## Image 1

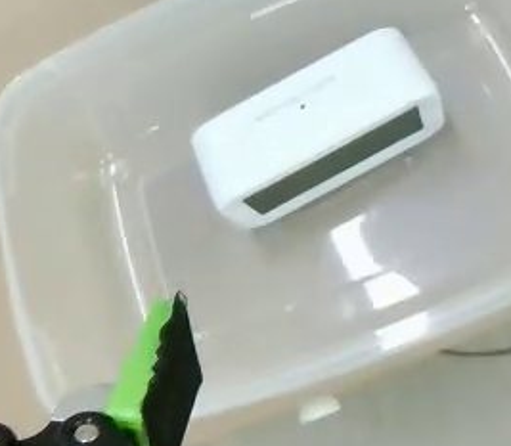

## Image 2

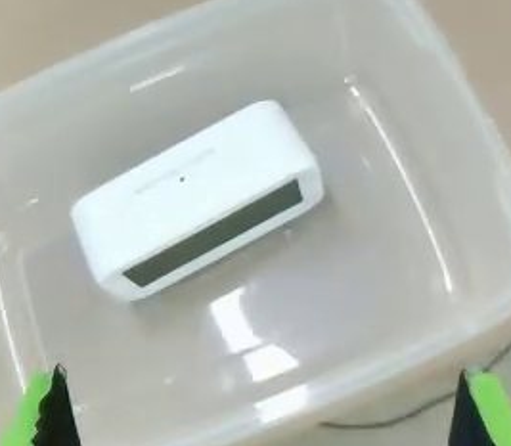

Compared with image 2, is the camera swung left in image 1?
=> yes
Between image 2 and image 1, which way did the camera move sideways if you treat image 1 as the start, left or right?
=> right
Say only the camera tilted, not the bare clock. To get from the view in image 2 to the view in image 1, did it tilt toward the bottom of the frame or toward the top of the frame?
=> toward the bottom of the frame
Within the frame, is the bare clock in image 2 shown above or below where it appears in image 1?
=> below
